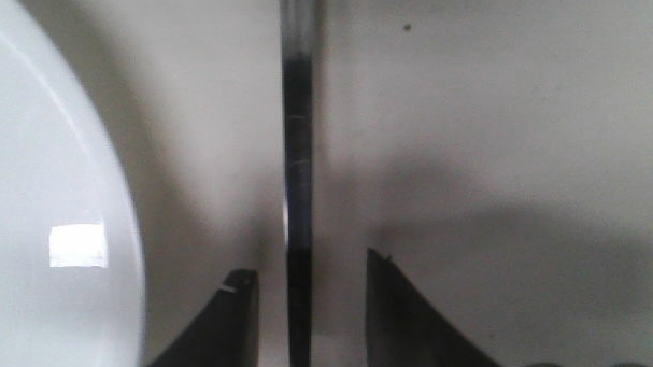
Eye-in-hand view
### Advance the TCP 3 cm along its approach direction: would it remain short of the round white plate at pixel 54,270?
No

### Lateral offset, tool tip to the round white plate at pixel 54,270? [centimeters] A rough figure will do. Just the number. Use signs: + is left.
+7

